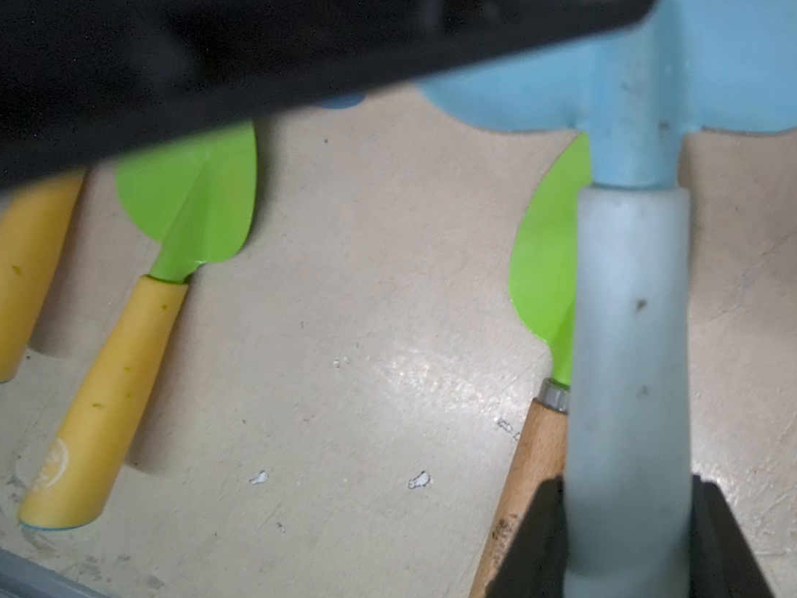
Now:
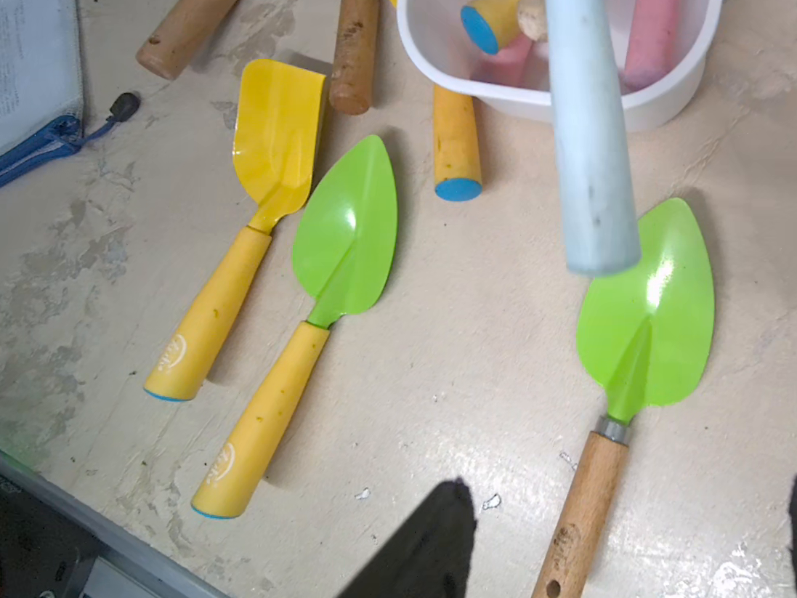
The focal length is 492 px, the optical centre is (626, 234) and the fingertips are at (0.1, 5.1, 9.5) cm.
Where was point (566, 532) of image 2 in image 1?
[506, 524]
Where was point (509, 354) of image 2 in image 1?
[427, 307]
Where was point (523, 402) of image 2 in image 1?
[448, 363]
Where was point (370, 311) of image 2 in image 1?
[238, 257]
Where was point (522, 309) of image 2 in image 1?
[439, 250]
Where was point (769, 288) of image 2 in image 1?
[753, 215]
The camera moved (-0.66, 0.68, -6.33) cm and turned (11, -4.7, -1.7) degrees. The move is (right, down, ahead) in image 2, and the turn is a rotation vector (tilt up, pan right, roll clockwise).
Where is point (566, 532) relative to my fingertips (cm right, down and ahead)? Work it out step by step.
In image 1: (506, 524)
Lens distortion: small
With the camera's turn undone = (506, 524) rotated by (-11, 4.7, 1.7) degrees = (523, 658)
Shift in y = 658 - 532 = 126 px
Pixels from centre = 658 - 234 = 424 px
Depth = (focal length * move down - pixels from centre * move ahead) / shift = (492 * 0.68 - 424 * (-6.33)) / 126 = (334.56 - (-2683.92)) / 126 = 3018.48 / 126 = 24.0 cm
Right of the camera ~ -2.9 cm
Down from the camera ~ 13.6 cm
From the fingertips = (right, down, depth) - fingertips = (-2.9, 13.6, 24.0) - (0.1, 5.1, 9.5) = (-3.0, 8.5, 14.5) cm
Is that point where the fingertips would close? no
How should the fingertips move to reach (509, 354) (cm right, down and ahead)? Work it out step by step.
In image 1: (427, 307)
Lens distortion: small
With the camera's turn undone = (427, 307) rotated by (-11, 4.7, 1.7) degrees = (461, 398)
Shift in x = 461 - 509 = -48 px
Pixels from centre = 461 - 626 = -165 px
Depth = (focal length * move right - pixels from centre * move ahead) / shift = (492 * (-0.66) - (-165) * (-6.33)) / (-48) = (-324.72 - 1044.45) / (-48) = -1369.17 / (-48) = 28.5 cm
Right of the camera ~ -6.7 cm
Down from the camera ~ 6.4 cm
From the fingertips = (right, down, depth) - fingertips = (-6.7, 6.4, 28.5) - (0.1, 5.1, 9.5) = (-6.8, 1.3, 19.0) cm
Is that point where the fingertips would close? no
